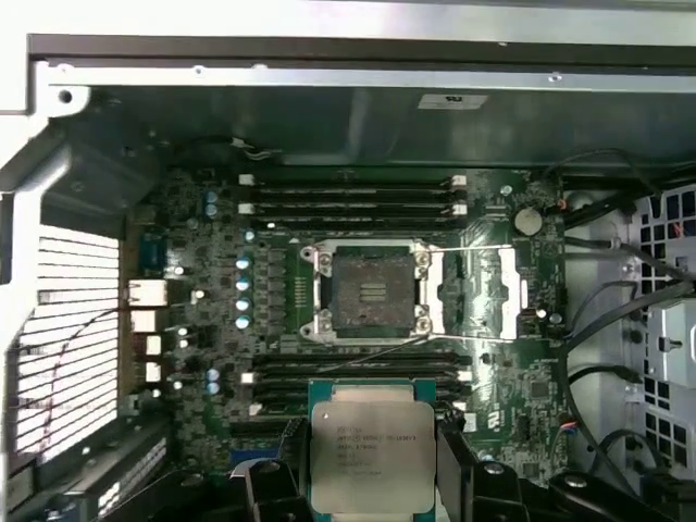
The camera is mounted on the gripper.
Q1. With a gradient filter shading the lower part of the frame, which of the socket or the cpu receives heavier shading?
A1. The cpu.

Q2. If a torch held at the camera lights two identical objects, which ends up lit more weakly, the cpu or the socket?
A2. The socket.

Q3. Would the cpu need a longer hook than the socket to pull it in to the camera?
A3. No.

